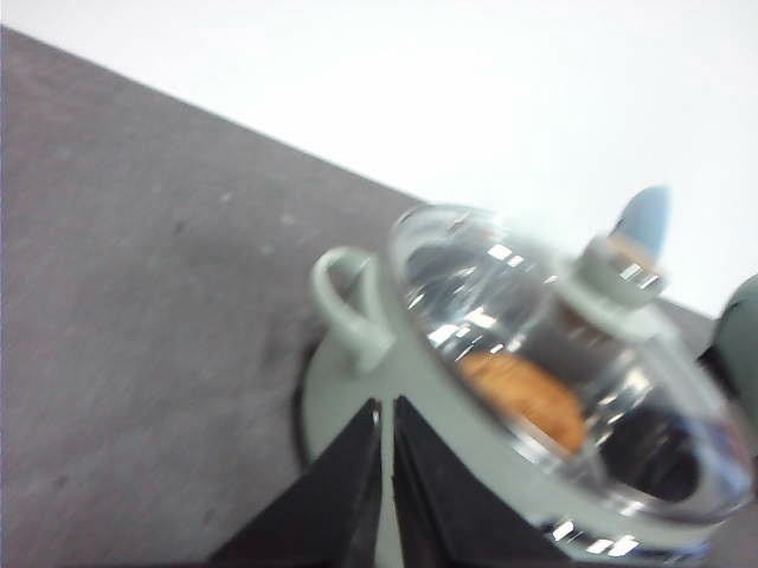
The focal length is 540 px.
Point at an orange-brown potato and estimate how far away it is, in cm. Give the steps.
Location: (526, 397)
Edge pixels: (467, 355), (586, 434)
Size in the image = sqrt((586 - 467)^2 + (434 - 355)^2) = 143 px
Real size ≈ 8.6 cm
Distance from the camera = focal length * real size / size in the image = 540 * 8.6 / 143 = 32.5 cm
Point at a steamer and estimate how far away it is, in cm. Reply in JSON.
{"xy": [354, 356], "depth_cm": 28.1}
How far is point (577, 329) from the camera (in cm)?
31.0
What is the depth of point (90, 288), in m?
0.368
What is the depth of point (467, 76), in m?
0.710
